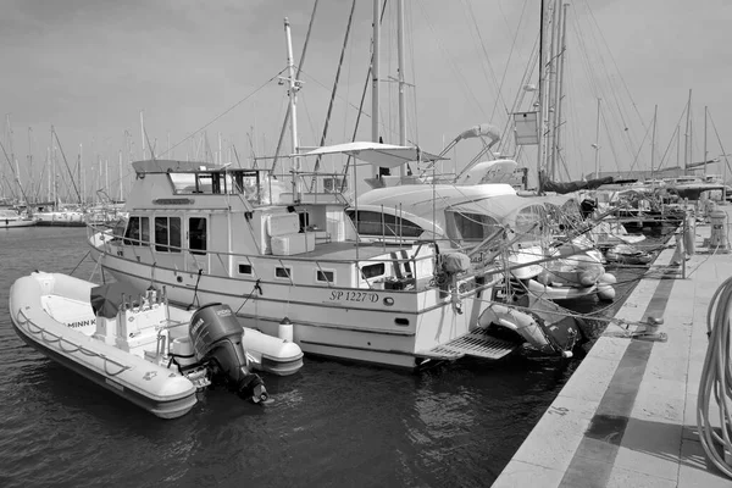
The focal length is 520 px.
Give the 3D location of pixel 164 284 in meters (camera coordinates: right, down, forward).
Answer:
(-5.01, 1.01, 12.81)

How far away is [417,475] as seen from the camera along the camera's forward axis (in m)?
6.88

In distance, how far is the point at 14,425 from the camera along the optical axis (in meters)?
8.44

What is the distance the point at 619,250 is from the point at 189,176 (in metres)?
21.0

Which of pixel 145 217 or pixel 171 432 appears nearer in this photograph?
pixel 171 432

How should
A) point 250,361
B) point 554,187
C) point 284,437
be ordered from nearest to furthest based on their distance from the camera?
1. point 284,437
2. point 250,361
3. point 554,187

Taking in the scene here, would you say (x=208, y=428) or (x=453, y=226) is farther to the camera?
(x=453, y=226)

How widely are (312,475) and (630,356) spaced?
15.5 ft

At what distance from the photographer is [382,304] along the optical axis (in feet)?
32.7

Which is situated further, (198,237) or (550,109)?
(550,109)

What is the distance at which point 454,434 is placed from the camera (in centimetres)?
795

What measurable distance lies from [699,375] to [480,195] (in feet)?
40.9

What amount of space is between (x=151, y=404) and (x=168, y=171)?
6.60m

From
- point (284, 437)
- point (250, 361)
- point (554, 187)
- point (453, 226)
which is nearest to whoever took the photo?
point (284, 437)

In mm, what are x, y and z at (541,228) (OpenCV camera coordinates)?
(6113, -533, 18047)

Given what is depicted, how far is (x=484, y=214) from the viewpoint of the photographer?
1756 cm

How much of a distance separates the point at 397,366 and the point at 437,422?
6.34 feet

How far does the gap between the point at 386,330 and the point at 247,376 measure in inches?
108

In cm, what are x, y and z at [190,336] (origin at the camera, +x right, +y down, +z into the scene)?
(-319, 168, 941)

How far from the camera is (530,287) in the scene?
1606cm

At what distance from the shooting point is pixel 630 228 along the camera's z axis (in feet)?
130

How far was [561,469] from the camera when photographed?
4.53 metres

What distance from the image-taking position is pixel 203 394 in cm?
924
